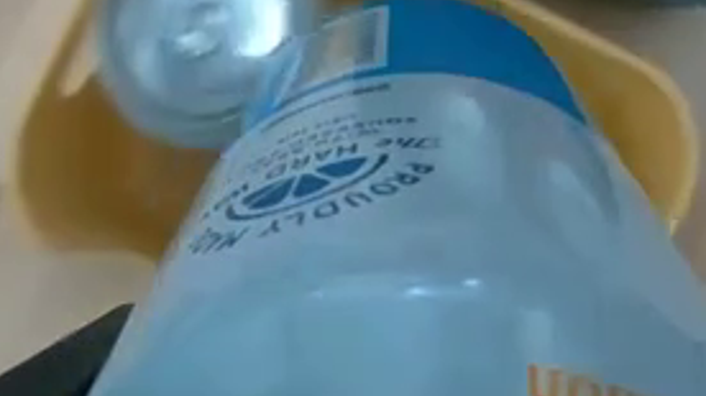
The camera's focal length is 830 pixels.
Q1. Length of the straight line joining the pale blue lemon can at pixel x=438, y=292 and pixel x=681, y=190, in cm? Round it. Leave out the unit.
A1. 23

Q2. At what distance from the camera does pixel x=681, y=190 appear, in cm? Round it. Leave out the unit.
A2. 27

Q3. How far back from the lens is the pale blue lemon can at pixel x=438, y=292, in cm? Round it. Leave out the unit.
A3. 7

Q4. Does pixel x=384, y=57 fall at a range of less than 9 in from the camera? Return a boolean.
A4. true

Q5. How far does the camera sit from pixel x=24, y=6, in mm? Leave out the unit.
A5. 342

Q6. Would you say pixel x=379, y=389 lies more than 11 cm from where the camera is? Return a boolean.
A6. false

